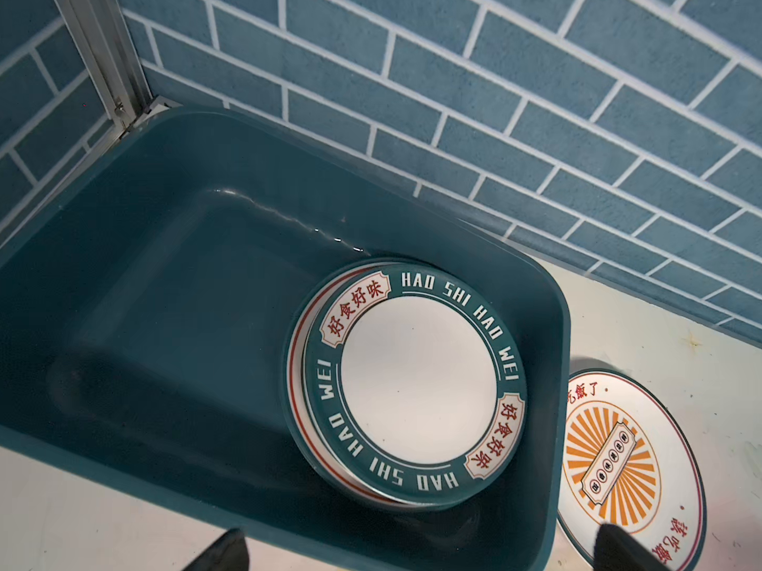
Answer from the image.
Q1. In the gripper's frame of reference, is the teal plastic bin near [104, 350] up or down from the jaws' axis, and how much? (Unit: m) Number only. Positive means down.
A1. 0.032

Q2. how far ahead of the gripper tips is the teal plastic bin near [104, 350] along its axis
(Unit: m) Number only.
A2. 0.163

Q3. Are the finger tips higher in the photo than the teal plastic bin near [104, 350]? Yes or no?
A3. No.

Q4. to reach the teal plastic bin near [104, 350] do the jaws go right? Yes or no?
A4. No.

